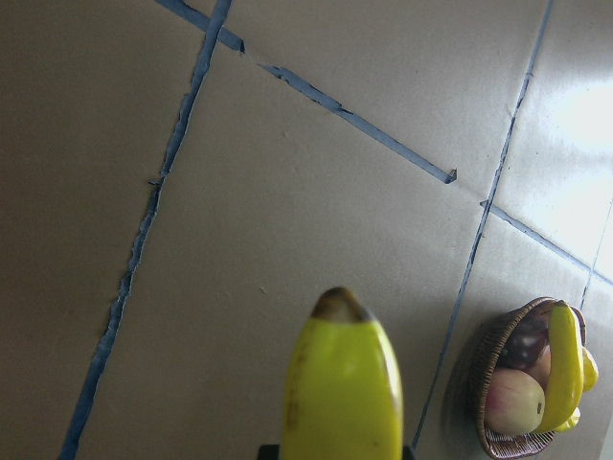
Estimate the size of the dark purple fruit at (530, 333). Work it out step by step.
Actual size: about 8.0 cm
Opposite edges: (514, 368), (540, 315)
Size in pixels = sqrt((540 - 514)^2 + (368 - 315)^2) = 59 px
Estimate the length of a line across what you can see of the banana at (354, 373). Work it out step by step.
Actual size: about 3.5 cm
Opposite edges: (287, 373), (398, 373)
Size in pixels = 398 - 287 = 111 px
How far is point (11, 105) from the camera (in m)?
0.237
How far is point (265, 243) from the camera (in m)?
0.353
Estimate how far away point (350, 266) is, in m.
0.416
